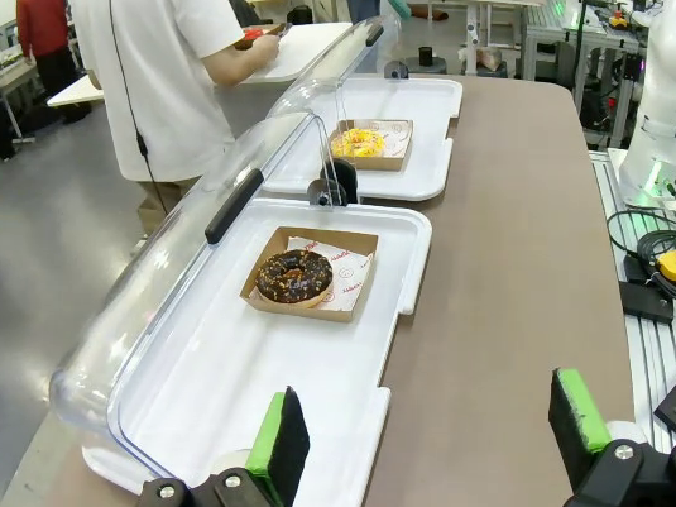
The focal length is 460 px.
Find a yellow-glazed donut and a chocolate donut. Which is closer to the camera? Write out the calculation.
Yellow-glazed donut: pixel (358, 140), depth ~ 76.6 cm
Chocolate donut: pixel (293, 277), depth ~ 53.9 cm
Depths: 53.9 < 76.6
Closer to the camera: chocolate donut
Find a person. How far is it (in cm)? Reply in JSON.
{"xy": [161, 48], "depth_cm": 80.2}
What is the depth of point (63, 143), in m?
3.094
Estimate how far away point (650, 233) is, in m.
0.807
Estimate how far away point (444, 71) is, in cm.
270.0
